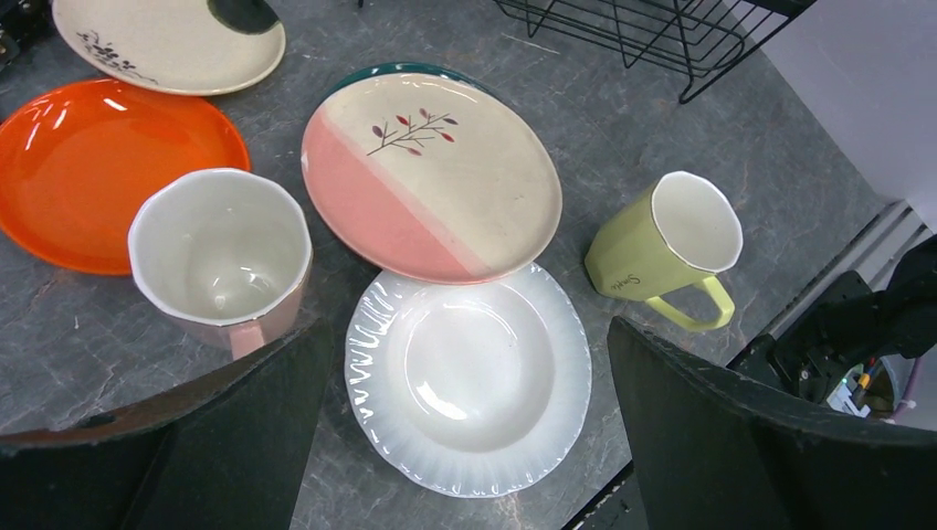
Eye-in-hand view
How wide does the white mug located at (219, 242) measure? Measure in centimetres. Answer in JSON. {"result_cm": 8.5}
In this image, which is closer: the white mug located at (219, 242) or the white plate located at (470, 361)? Answer in JSON. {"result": "white mug"}
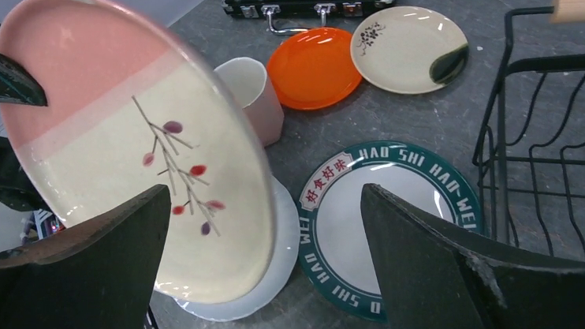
How wide does the white plate located at (408, 47) measure? Measure in centimetres. Answer in JSON. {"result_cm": 14.9}
In this image, which is closer: the white plate located at (408, 47) or the pink-cream plate located at (141, 126)? Answer in JSON. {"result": "pink-cream plate"}
